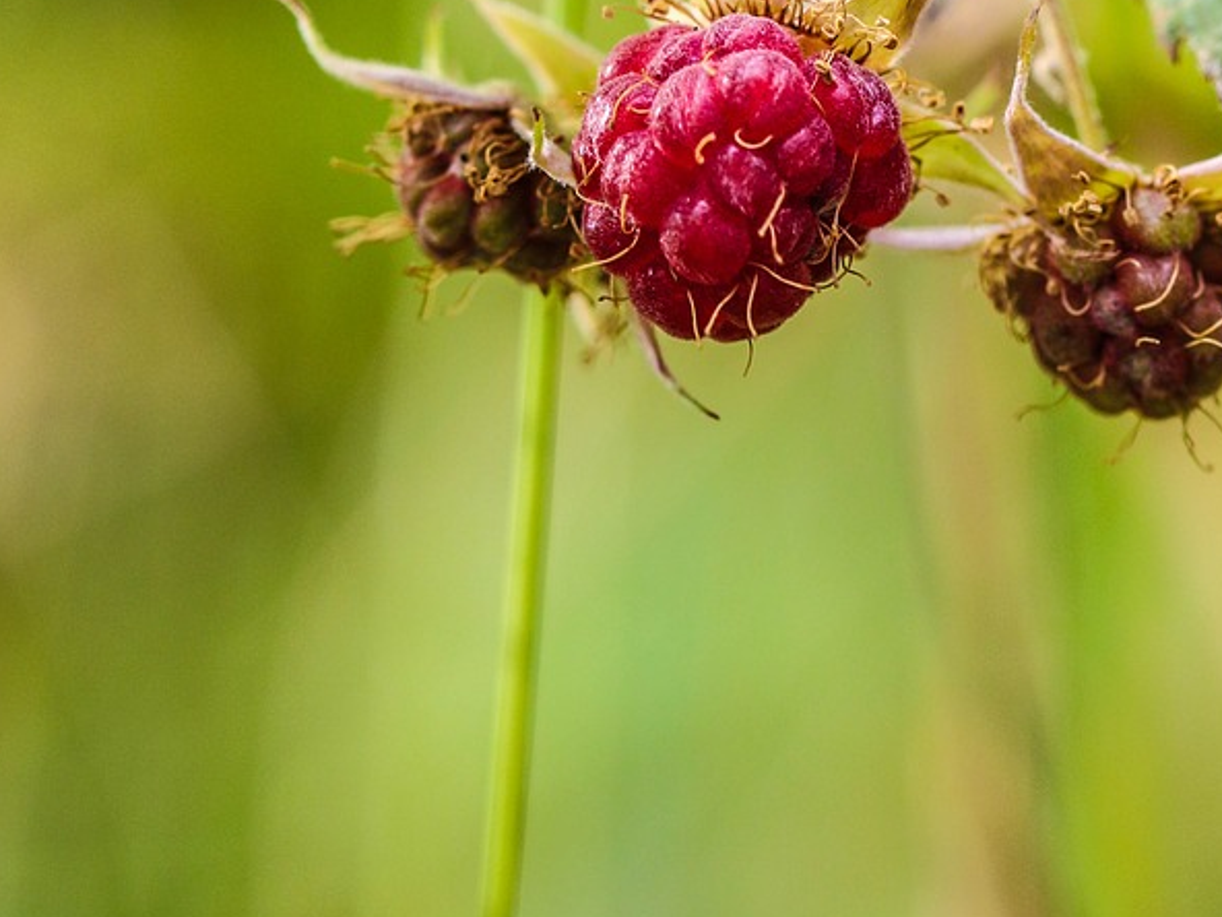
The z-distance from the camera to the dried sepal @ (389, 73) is 15.2 centimeters.
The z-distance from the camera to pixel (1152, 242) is 15.0 centimeters.
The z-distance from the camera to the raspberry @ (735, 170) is 13.7 centimeters.
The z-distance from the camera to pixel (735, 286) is 14.1 centimeters.
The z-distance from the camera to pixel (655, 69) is 14.2 centimeters.
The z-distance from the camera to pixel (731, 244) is 14.0 centimeters.
